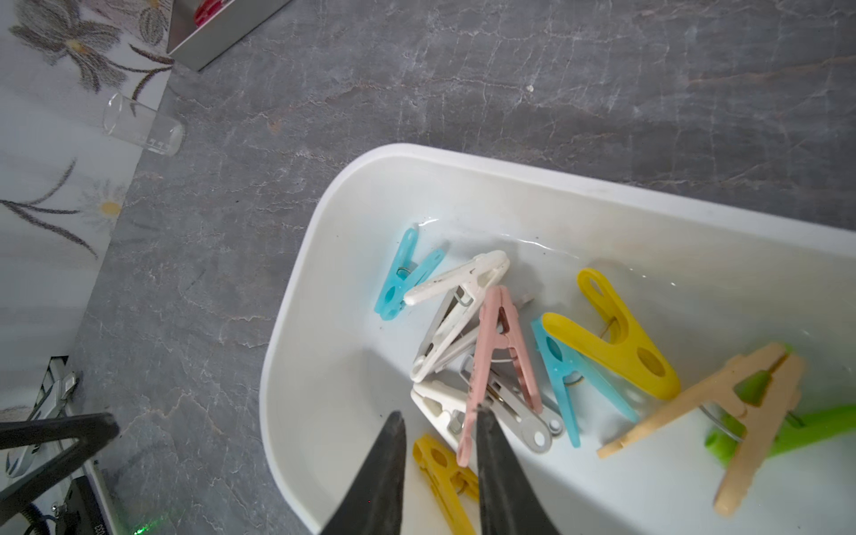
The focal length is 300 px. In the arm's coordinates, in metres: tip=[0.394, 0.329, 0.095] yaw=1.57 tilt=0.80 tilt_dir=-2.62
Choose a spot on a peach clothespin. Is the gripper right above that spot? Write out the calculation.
Peach clothespin: at (762, 418)
Where the gripper would land: (483, 400)
Error right in the picture ~ 0.096 m
Error up in the picture ~ 0.002 m
Picture right, in the arm's axes = (cos(yaw), sin(yaw)) = (cos(1.57), sin(1.57)) = (0.001, 1.000)
Picture up, in the arm's axes = (-sin(yaw), cos(yaw)) = (-1.000, 0.001)
Move = error right * picture right + error up * picture up = 0.096 * (0.001, 1.000) + 0.002 * (-1.000, 0.001) = (-0.002, 0.096) m
Goal = tip + move = (0.394, 0.329) + (-0.002, 0.096) = (0.392, 0.425) m
Length of the move = sqrt((-0.002)**2 + 0.096**2) = 0.096 m
Lined up (within 0.02 m)? 0.096 >= 0.02, so no
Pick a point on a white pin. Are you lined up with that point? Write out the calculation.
White pin: at (468, 281)
Where the gripper would land: (483, 400)
Error right in the picture ~ -0.009 m
Error up in the picture ~ 0.051 m
Picture right, in the arm's axes = (cos(yaw), sin(yaw)) = (cos(1.57), sin(1.57)) = (0.001, 1.000)
Picture up, in the arm's axes = (-sin(yaw), cos(yaw)) = (-1.000, 0.001)
Move = error right * picture right + error up * picture up = -0.009 * (0.001, 1.000) + 0.051 * (-1.000, 0.001) = (-0.051, -0.009) m
Goal = tip + move = (0.394, 0.329) + (-0.051, -0.009) = (0.343, 0.320) m
Length of the move = sqrt((-0.051)**2 + (-0.009)**2) = 0.052 m
Lined up (within 0.02 m)? 0.052 >= 0.02, so no
